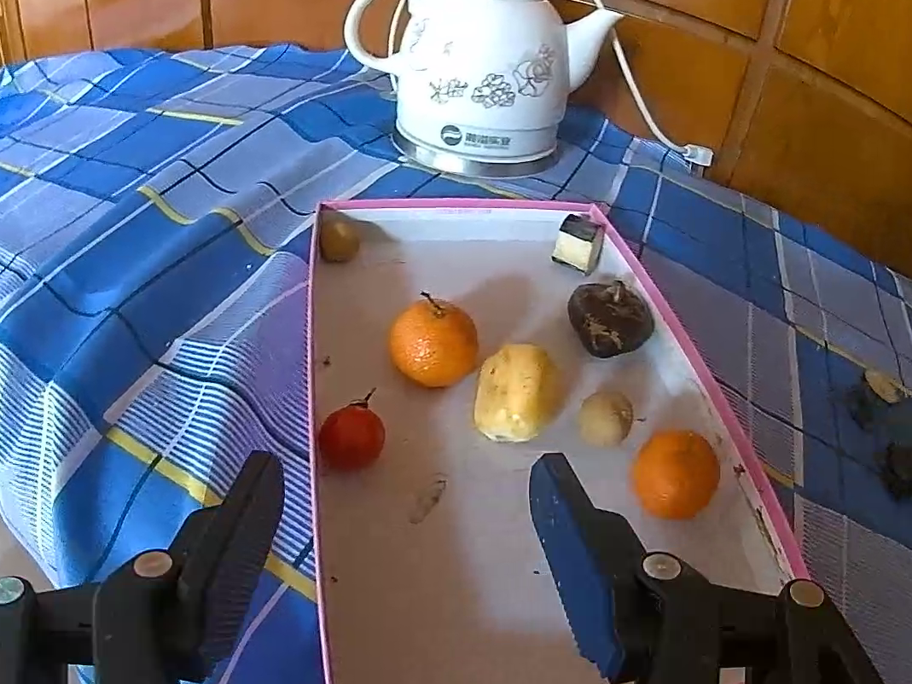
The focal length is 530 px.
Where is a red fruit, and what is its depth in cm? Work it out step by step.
Pixel: (354, 431)
Edge pixels: (318, 444), (383, 425)
Span in the image = sqrt((383 - 318)**2 + (444 - 425)**2) = 68 px
Actual span ~ 2.7 cm
Distance from the camera = focal length * actual span / span in the image = 530 * 2.7 / 68 = 21.0 cm
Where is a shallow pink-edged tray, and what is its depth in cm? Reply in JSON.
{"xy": [458, 674], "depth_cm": 15.3}
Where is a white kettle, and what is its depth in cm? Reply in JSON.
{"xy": [486, 69], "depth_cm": 36.2}
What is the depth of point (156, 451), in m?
0.213
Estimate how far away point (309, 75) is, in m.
0.599
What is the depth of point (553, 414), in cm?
24.2
